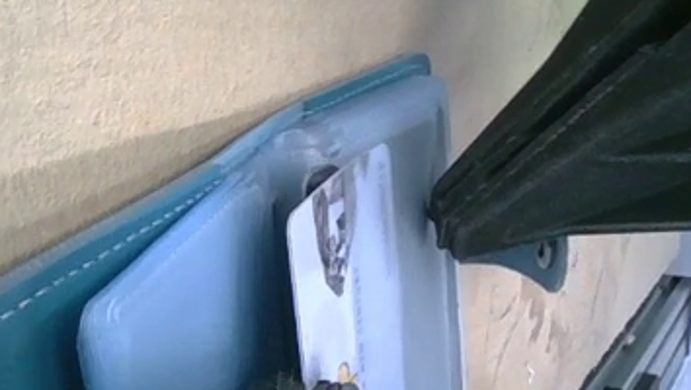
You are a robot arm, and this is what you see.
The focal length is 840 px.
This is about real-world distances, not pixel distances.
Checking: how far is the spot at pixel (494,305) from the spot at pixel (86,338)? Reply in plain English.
Approximately 21.2 cm.
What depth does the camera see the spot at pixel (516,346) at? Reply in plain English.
The spot at pixel (516,346) sits about 32.6 cm away.
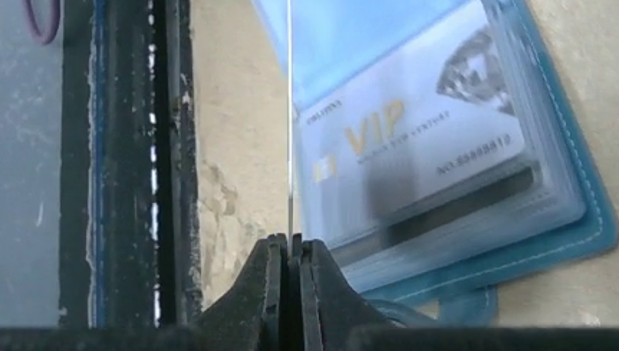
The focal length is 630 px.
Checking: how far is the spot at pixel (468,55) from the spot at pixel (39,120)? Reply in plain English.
Approximately 36.1 cm.
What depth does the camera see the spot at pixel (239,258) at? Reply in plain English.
The spot at pixel (239,258) sits about 28.8 cm away.
